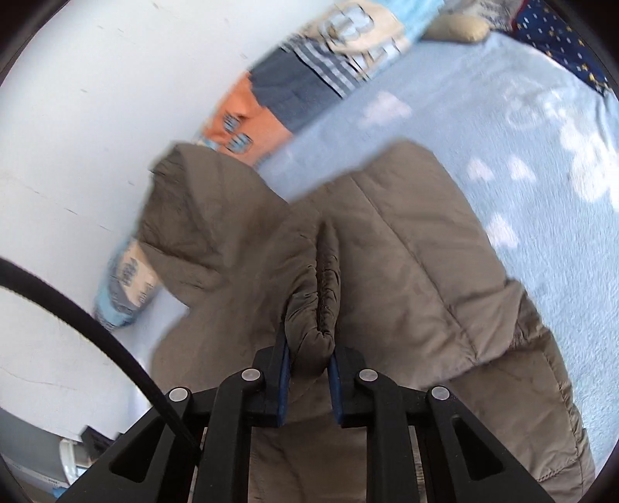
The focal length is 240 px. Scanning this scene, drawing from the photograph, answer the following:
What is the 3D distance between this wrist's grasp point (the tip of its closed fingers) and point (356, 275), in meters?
0.047

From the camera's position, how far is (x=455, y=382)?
9.7 centimetres

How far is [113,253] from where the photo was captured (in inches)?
37.80

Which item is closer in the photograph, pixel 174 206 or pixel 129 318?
pixel 174 206

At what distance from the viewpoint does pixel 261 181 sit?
1.011 feet

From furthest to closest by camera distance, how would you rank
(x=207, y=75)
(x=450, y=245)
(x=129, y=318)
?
1. (x=129, y=318)
2. (x=207, y=75)
3. (x=450, y=245)

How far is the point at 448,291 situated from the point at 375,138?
0.257 meters

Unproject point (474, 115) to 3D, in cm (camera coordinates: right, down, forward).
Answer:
(19.5, -17.4, 17.8)

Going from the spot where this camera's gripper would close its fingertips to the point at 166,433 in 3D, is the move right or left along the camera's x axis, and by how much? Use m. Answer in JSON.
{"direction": "left", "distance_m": 0.040}

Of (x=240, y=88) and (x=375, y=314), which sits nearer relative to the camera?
(x=375, y=314)

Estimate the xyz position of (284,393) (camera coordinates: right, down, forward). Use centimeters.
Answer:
(-0.7, 4.4, 7.4)

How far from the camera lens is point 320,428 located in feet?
0.460

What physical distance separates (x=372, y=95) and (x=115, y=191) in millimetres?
1159

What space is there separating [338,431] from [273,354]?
9.2 centimetres

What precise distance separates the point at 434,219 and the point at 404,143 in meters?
0.080

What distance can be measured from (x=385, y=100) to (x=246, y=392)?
1.357 ft

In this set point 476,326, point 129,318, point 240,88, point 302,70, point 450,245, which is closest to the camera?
point 476,326

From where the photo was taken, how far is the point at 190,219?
0.421m

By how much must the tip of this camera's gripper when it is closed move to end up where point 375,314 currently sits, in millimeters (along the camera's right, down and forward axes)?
(40, -9, 4)

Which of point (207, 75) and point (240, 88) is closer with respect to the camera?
point (240, 88)

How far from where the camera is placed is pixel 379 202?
16.0cm

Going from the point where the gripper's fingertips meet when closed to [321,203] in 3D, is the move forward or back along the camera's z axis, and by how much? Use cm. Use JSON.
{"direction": "forward", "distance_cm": 5.8}

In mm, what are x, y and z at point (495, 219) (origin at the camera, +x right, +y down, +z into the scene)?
(152, -38, 143)

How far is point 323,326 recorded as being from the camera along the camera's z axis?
0.347ft

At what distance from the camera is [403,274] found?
0.134m

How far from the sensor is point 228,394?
6.4cm

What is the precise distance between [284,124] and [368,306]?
409 mm
